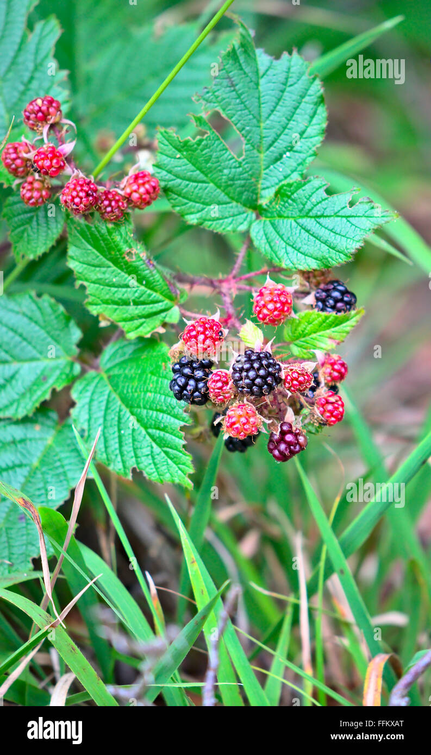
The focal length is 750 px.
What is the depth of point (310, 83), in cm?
26.3
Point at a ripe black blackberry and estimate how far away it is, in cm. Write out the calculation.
Position in the image: (256, 373)
Edge pixels: (232, 369), (281, 377)
Span in the image = √((281 − 232)² + (377 − 369)²) = 50 px
True span ≈ 1.5 cm
Depth = focal length × true span ÷ span in the image = 750 × 1.5 ÷ 50 = 22.5 cm
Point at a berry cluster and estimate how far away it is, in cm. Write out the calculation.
Position in the image: (256, 385)
Edge pixels: (170, 351), (339, 420)
Span in the image = √((339 − 170)² + (420 − 351)²) = 183 px
True span ≈ 5.7 cm
Depth = focal length × true span ÷ span in the image = 750 × 5.7 ÷ 183 = 23.4 cm
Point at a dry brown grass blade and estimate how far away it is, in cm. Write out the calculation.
Position in the image: (73, 518)
Edge pixels: (44, 609), (100, 428)
Span in the image = √((100 − 44)² + (609 − 428)²) = 189 px
True span ≈ 6.2 cm
Depth = focal length × true span ÷ span in the image = 750 × 6.2 ÷ 189 = 24.6 cm
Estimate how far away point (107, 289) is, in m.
0.264
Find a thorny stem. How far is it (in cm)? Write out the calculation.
Position in the image: (228, 284)
Edge pixels: (180, 308), (289, 270)
Span in the image = √((289 − 180)² + (308 − 270)²) = 115 px
True span ≈ 4.1 cm
Depth = focal length × true span ÷ span in the image = 750 × 4.1 ÷ 115 = 26.7 cm
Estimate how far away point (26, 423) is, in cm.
28.7
